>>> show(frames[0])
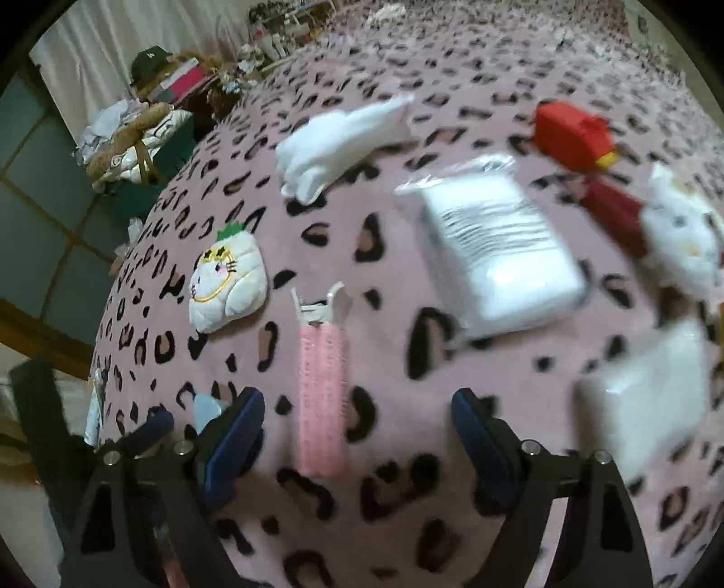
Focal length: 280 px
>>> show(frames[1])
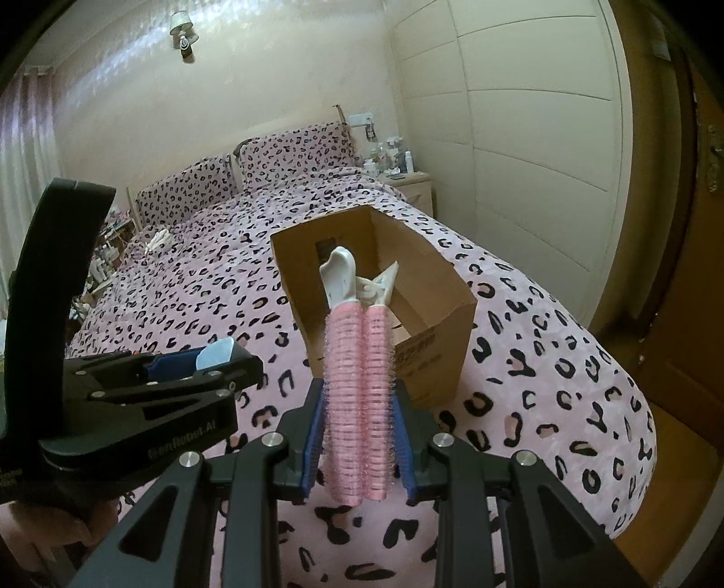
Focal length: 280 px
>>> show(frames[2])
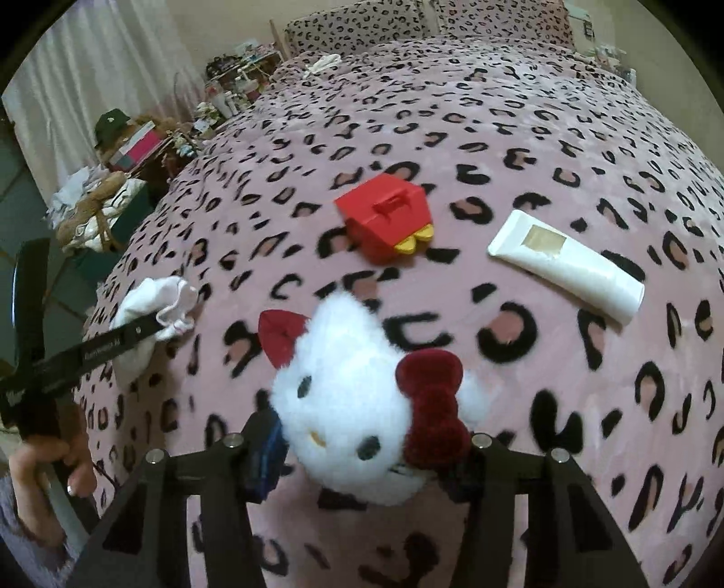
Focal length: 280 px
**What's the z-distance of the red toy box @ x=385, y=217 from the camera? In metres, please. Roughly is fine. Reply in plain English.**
Maybe 0.17 metres.

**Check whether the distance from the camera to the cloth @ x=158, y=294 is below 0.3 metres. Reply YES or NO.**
YES

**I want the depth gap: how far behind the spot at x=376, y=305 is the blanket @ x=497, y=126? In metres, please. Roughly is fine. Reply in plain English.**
Around 0.07 metres deeper.

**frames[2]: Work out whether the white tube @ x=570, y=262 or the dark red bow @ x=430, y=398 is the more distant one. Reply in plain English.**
The white tube, I'd say.

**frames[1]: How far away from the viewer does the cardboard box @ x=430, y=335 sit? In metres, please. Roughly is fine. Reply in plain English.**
The cardboard box @ x=430, y=335 sits about 0.21 metres away.

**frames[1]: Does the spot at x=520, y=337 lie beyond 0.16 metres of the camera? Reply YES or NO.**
YES

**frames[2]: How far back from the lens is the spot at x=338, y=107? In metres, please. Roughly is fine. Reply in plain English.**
I'd estimate 0.43 metres.

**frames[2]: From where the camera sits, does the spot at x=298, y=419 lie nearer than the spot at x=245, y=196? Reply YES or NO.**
YES

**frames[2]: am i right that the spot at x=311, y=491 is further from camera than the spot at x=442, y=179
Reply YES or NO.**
NO

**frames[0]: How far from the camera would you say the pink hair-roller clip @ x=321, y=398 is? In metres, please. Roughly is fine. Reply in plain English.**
Approximately 0.14 metres.

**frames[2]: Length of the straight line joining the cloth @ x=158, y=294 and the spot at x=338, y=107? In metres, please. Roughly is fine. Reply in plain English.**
Straight line: 0.47 metres.

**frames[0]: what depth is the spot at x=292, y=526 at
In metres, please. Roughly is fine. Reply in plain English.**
Its depth is about 0.13 metres.

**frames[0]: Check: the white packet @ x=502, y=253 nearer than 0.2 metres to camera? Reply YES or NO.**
YES

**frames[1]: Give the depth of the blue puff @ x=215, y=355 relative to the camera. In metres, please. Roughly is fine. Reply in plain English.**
Approximately 0.16 metres.

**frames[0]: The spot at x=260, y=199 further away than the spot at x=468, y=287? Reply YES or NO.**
YES

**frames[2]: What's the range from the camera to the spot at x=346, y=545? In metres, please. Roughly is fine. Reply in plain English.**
Maybe 0.11 metres.

